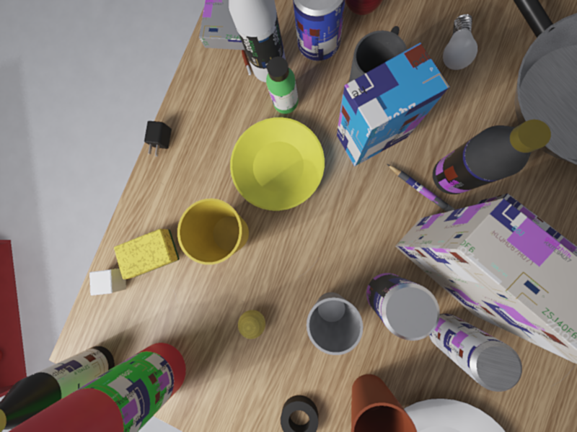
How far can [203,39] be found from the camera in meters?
0.508

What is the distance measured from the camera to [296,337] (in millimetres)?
470

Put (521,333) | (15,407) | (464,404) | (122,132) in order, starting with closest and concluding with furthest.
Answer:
(521,333)
(15,407)
(464,404)
(122,132)

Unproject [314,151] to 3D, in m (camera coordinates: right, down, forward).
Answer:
(0.043, -0.105, 0.476)

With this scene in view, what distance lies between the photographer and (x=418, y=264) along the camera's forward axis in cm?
44.4

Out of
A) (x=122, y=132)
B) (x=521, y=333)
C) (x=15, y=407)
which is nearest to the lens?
(x=521, y=333)

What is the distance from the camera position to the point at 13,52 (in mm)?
1538

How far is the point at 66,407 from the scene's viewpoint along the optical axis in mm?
300

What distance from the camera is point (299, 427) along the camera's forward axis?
17.78 inches

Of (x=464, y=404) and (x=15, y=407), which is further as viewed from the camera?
(x=464, y=404)

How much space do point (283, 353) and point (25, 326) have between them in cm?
157.8

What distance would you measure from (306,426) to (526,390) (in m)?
0.327

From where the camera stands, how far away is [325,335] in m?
0.408

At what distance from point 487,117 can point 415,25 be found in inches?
7.68

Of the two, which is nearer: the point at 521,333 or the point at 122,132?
the point at 521,333

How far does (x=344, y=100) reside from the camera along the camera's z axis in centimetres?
36.2

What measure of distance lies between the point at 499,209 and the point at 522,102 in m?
0.328

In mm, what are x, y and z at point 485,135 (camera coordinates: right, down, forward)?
(227, -94, 338)

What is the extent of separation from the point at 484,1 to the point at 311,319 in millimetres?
584

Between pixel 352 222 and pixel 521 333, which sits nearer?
pixel 521 333

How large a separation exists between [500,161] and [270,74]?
30.4 cm

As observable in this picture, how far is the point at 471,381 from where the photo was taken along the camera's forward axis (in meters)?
0.437

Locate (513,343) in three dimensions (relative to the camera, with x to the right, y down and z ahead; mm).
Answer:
(334, 191, 436)
